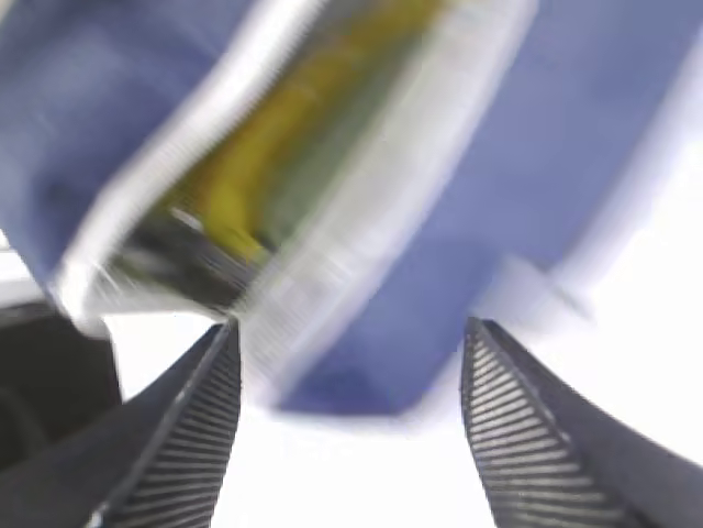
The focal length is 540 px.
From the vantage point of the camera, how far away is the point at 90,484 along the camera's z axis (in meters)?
0.06

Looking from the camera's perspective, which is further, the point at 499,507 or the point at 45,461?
the point at 499,507

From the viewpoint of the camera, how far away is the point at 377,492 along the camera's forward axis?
28.5cm

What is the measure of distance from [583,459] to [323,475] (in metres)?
0.24

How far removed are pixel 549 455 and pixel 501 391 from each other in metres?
0.02

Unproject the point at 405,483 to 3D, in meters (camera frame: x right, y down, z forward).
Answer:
(0.027, 0.125, 0.284)

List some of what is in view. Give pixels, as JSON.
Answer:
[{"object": "banana", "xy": [258, 149]}]

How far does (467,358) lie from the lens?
0.12m

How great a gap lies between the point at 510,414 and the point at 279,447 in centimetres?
22.9

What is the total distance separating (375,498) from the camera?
0.28 meters

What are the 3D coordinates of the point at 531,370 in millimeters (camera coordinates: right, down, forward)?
(31, 22, 95)

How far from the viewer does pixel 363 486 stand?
28.6cm

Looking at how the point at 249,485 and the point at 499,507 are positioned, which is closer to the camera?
the point at 499,507

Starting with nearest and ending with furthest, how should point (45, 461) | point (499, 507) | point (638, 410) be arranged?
point (45, 461)
point (499, 507)
point (638, 410)

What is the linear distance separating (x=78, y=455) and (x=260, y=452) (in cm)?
24.1

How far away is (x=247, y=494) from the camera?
0.958ft

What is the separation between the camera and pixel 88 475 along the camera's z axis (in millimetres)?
66

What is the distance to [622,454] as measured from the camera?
0.07 meters
